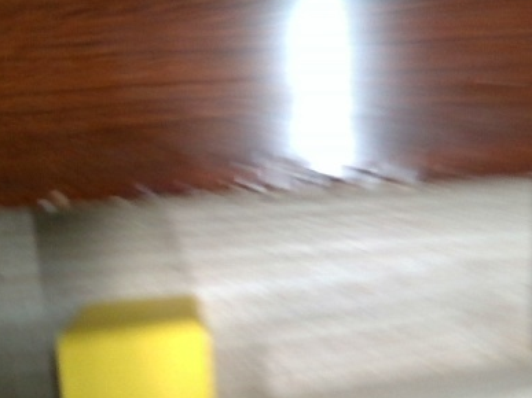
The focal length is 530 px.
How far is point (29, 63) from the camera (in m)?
0.129
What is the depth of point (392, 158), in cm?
14.9
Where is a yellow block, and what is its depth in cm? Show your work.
Location: (139, 379)
Opposite edges: (59, 393), (215, 376)
Apparent span = √((215 − 59)² + (393 − 376)²) = 157 px
Real span ≈ 5.8 cm
Distance from the camera = focal length × real span / apparent span = 530 × 5.8 / 157 = 19.6 cm
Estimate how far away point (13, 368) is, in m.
0.224
